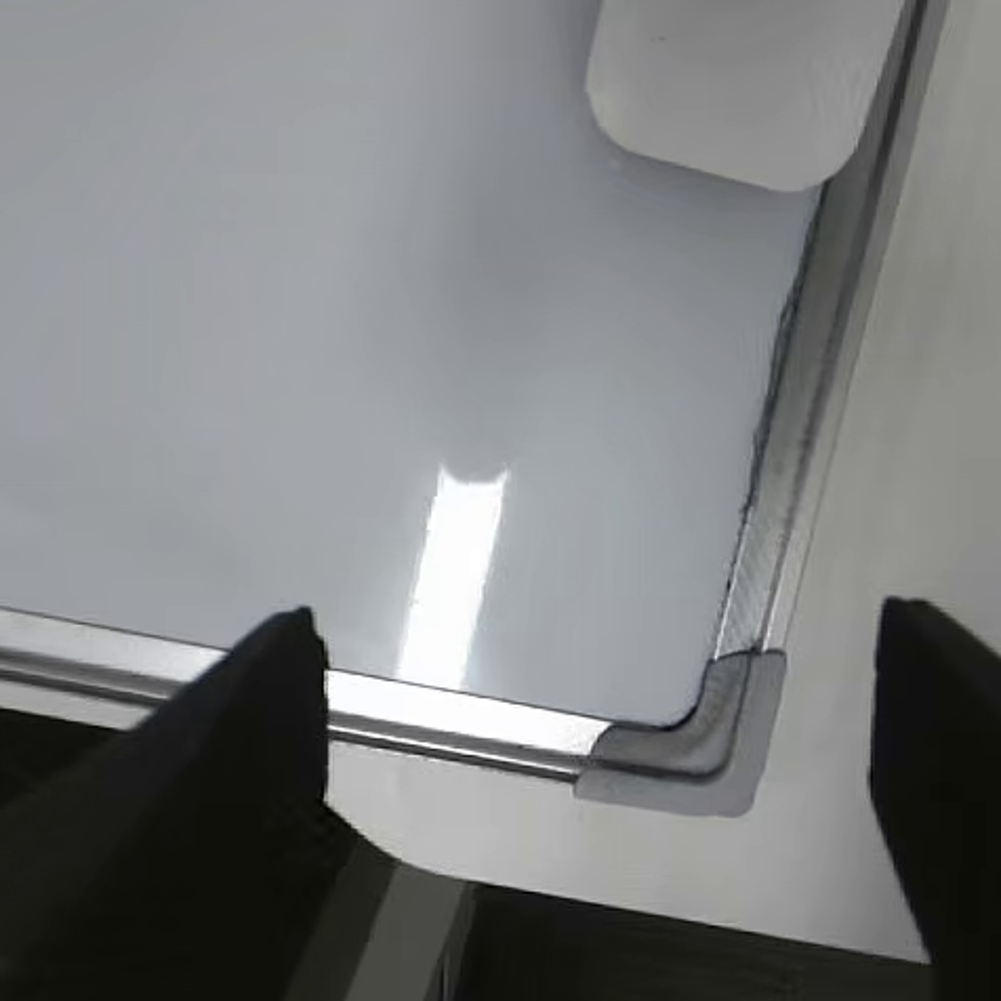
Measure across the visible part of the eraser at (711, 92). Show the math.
True size ≈ 6.5 cm
Edges: (587, 92), (873, 92)
Apparent size = 873 - 587 = 286 px
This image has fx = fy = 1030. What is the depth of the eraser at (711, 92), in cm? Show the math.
Depth = focal length * true size / apparent size = 1030 * 6.5 / 286 = 23.4 cm
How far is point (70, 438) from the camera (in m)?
0.26
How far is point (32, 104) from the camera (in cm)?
24.8
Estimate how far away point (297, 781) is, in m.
0.11
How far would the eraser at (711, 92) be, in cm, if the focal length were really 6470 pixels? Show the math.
Depth = focal length * true size / apparent size = 6470 * 6.5 / 286 = 147.0 cm
